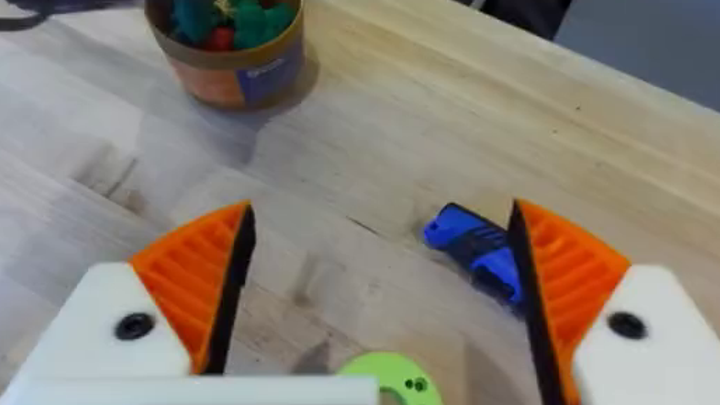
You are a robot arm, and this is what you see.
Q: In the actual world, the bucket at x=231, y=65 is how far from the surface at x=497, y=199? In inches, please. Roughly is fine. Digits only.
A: 11
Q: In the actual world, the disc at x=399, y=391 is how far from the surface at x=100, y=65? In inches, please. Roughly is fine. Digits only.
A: 17
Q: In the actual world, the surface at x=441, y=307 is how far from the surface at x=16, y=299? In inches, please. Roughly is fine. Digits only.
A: 13
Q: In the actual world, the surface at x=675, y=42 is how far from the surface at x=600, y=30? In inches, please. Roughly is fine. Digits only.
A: 8
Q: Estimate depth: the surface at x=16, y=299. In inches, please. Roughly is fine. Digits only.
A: 16
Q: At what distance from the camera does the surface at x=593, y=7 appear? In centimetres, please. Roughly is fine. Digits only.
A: 138
